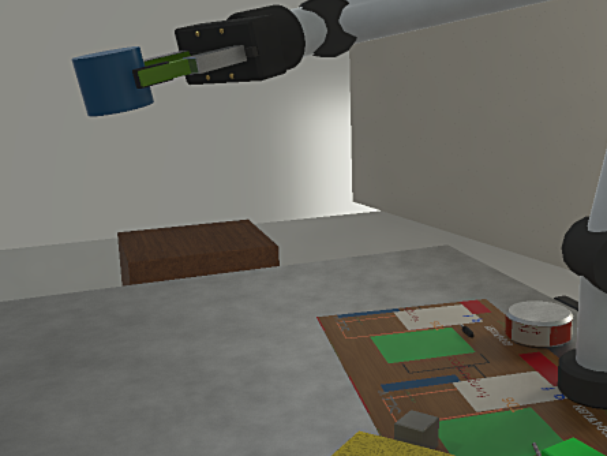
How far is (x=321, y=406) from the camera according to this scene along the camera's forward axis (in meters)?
0.808

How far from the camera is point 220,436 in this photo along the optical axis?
0.760m

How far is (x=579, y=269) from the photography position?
0.759m

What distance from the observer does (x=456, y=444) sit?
71.3 centimetres

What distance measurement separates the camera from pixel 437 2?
780mm

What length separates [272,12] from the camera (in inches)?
30.53

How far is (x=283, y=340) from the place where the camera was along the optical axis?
0.989 metres

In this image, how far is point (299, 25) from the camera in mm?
787
